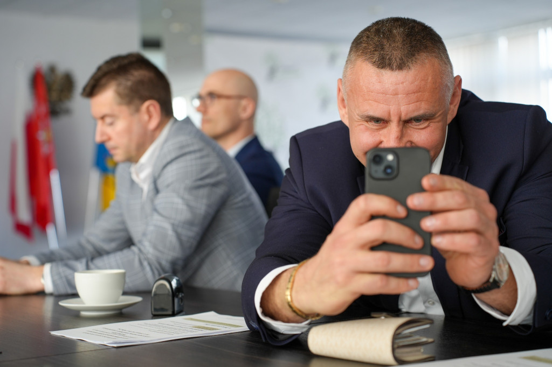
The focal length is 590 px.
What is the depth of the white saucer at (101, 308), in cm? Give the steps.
Opposite edges: (58, 303), (142, 300)
Physical size ≈ 18.6 cm
Apparent size = √((142 − 58)² + (303 − 300)²) = 84 px
Distance from the camera = focal length × physical size ÷ apparent size = 590 × 18.6 ÷ 84 = 130.6 cm
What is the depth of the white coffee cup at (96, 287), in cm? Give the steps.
Opposite edges: (74, 283), (125, 283)
Physical size ≈ 11.4 cm
Apparent size = 125 − 74 = 51 px
Distance from the camera = focal length × physical size ÷ apparent size = 590 × 11.4 ÷ 51 = 131.9 cm
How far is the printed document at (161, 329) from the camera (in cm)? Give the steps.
Opposite edges: (67, 338), (243, 318)
Physical size ≈ 32.1 cm
Apparent size = √((243 − 67)² + (338 − 318)²) = 177 px
Distance from the camera = focal length × physical size ÷ apparent size = 590 × 32.1 ÷ 177 = 107.0 cm
